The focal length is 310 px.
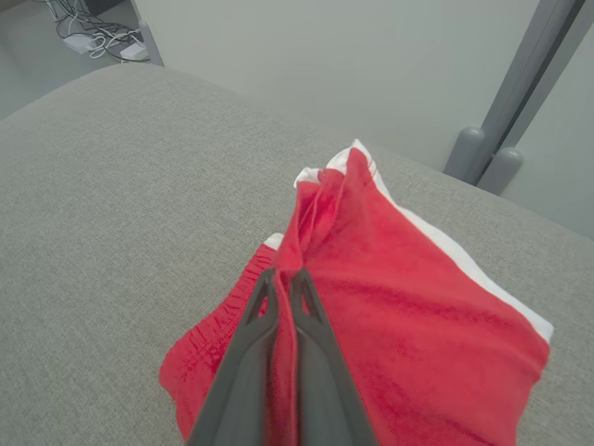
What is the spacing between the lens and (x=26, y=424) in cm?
16.6

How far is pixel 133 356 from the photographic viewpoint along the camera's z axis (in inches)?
7.33

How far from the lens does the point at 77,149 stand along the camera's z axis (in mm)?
333

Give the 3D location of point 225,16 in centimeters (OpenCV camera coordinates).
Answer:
(-16.7, -47.9, 72.7)

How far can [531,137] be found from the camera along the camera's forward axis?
1.587 feet

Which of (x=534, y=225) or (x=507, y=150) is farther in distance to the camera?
(x=507, y=150)

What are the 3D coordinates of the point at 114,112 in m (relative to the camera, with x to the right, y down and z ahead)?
(-0.233, -0.142, 0.384)

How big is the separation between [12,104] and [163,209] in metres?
1.770

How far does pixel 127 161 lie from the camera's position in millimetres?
313

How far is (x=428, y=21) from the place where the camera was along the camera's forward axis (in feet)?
1.589

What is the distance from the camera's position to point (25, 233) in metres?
0.258

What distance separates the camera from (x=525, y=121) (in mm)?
476

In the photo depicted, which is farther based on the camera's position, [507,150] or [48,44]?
[48,44]

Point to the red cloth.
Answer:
[376,298]

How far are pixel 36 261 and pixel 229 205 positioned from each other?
0.555 ft

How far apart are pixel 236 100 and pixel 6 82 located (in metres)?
1.923

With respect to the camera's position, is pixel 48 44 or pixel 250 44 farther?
pixel 48 44

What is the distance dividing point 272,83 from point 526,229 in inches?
26.46
